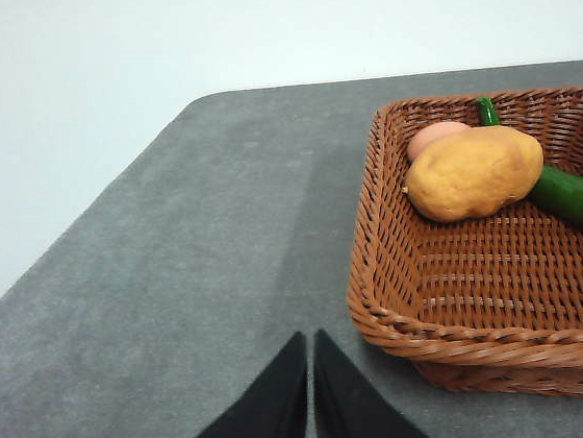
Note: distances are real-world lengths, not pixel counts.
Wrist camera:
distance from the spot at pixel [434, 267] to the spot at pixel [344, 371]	22.1 cm
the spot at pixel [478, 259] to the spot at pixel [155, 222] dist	27.0 cm
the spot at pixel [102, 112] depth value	78.9 cm
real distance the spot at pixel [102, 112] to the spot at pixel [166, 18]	18.7 cm
